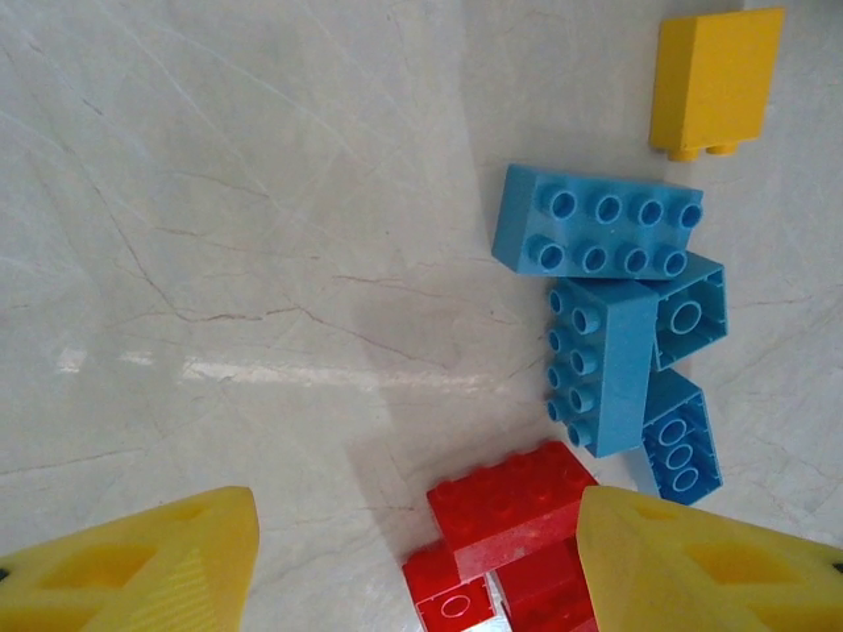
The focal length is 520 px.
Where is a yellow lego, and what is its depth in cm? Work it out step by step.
Location: (715, 62)
Opposite edges: (656, 76), (769, 89)
Apparent size = √((769 - 656)² + (89 - 76)²) = 114 px
True size ≈ 3.5 cm
Distance from the camera = focal length · true size / apparent size = 520 · 3.5 / 114 = 16.0 cm
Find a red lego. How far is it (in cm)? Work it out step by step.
Location: (514, 507)
Opposite edges: (445, 536), (589, 475)
Apparent size = √((589 - 445)² + (536 - 475)²) = 156 px
True size ≈ 6.1 cm
Distance from the camera = focal length · true size / apparent size = 520 · 6.1 / 156 = 20.3 cm
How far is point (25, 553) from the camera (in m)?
0.07
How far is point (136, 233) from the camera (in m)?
0.14
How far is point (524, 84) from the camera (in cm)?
15.7
